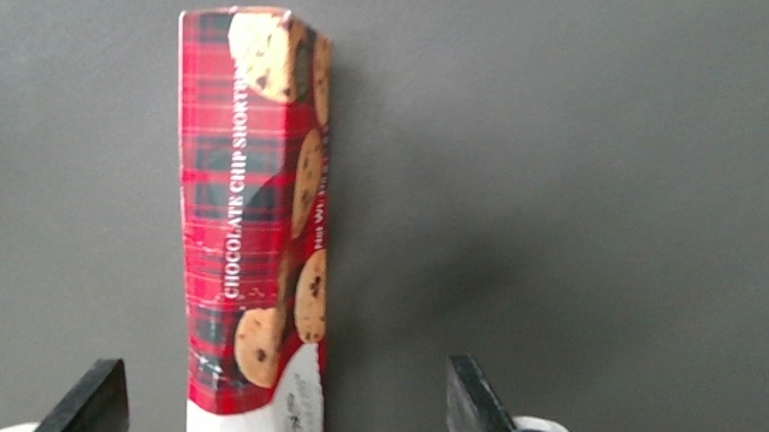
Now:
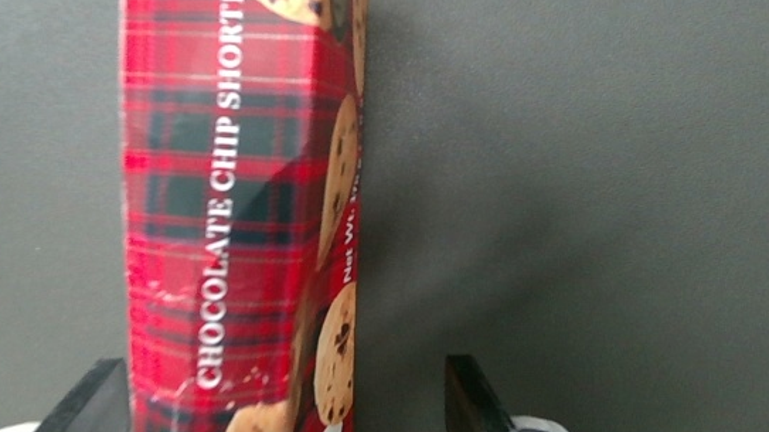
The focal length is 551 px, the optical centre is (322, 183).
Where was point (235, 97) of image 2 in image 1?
[243, 140]
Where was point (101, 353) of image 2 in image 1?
[151, 302]
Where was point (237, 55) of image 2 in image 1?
[244, 118]
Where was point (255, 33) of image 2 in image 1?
[253, 106]
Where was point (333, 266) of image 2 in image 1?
[307, 237]
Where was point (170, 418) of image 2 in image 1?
[210, 315]
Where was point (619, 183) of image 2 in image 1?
[501, 180]
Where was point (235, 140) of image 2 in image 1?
[244, 164]
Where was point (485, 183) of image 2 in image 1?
[411, 181]
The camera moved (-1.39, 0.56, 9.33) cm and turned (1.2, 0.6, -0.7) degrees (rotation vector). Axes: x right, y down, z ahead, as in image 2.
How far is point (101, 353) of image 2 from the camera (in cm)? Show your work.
Same point in image 1: (151, 302)
Lens distortion: small
With the camera's turn undone = (151, 302) rotated by (-1.2, -0.6, 0.7) degrees = (142, 312)
Disparity in x = 142 - 101 = 41 px
Pixels from centre = 142 - 322 = -180 px
Depth = (focal length * move right - pixels from centre * move ahead) / disparity = (551 * (-1.39) - (-180) * 9.33) / 41 = (-765.89 - (-1679.4)) / 41 = 913.51 / 41 = 22.3 cm
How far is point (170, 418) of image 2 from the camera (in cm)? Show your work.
Same point in image 1: (210, 315)
Lens distortion: small
With the camera's turn undone = (210, 315) rotated by (-1.2, -0.6, 0.7) degrees = (202, 326)
Disparity in y = 326 - 418 = -92 px
Pixels from centre = 326 - 183 = 143 px
Depth = (focal length * move down - pixels from centre * move ahead) / disparity = (551 * 0.56 - 143 * 9.33) / (-92) = (308.56 - 1334.19) / (-92) = -1025.63 / (-92) = 11.1 cm
